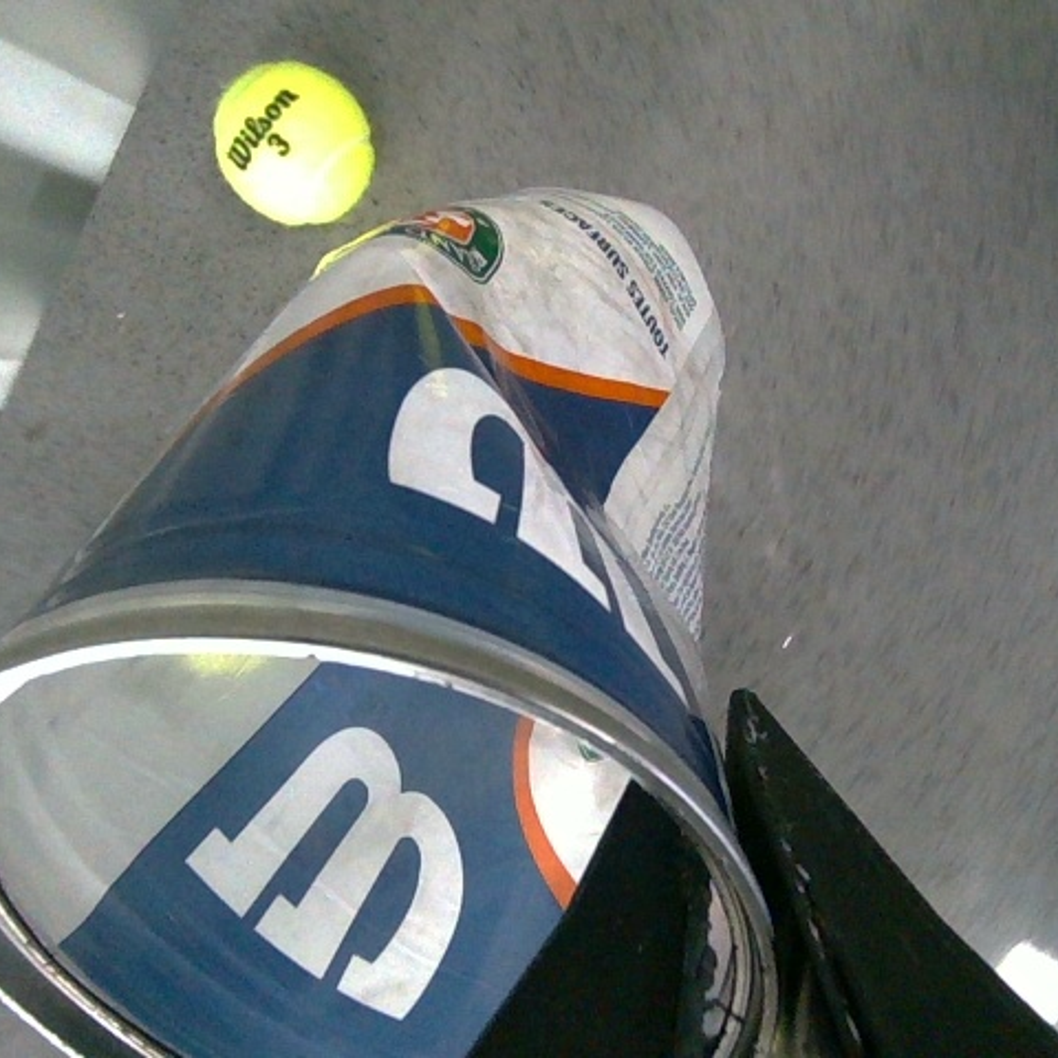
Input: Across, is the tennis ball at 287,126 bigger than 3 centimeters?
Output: Yep
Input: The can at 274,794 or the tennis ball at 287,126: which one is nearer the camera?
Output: can
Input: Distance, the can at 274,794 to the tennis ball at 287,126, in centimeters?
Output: 35.3
